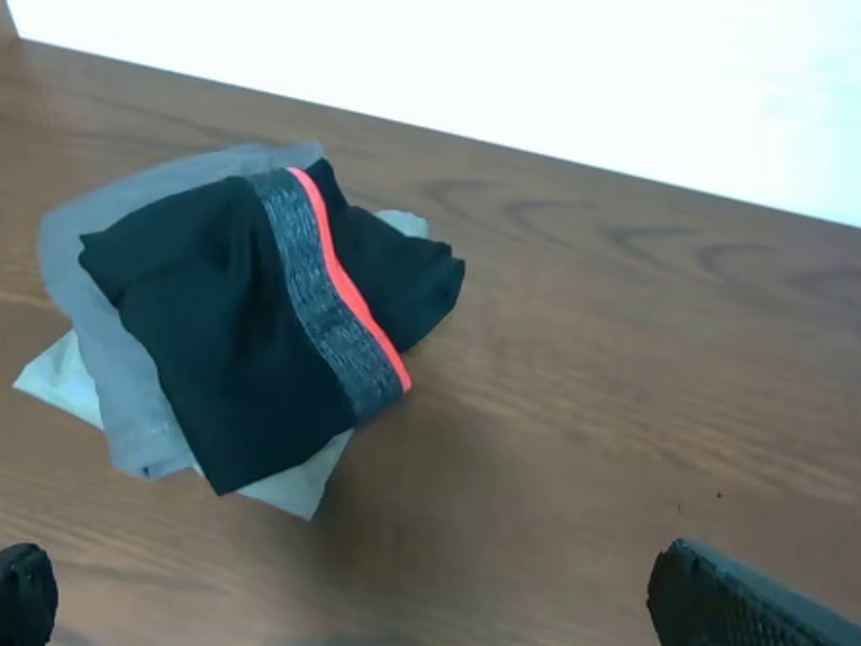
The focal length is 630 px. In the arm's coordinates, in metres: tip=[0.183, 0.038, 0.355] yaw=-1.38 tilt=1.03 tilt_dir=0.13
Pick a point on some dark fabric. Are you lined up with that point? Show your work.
Dark fabric: pixel (193, 281)
Going straight down, the gripper lands: below the picture
Error right in the picture ≈ -0.081 m
Error up in the picture ≈ 0.229 m
Picture right, in the arm's axes = (cos(yaw), sin(yaw)) = (cos(-1.38), sin(-1.38)) = (0.190, -0.982)
Picture up, in the arm's axes = (-sin(yaw), cos(yaw)) = (0.982, 0.190)
Move = error right · picture right + error up · picture up = -0.081 · (0.190, -0.982) + 0.229 · (0.982, 0.190) = (0.209, 0.123) m
New position = tip + move = (0.183, 0.038) + (0.209, 0.123) = (0.392, 0.161) m
Length of the move = √(0.209² + 0.123²) = 0.243 m
Lined up (within 0.02 m)? 0.243 ≥ 0.02, so no
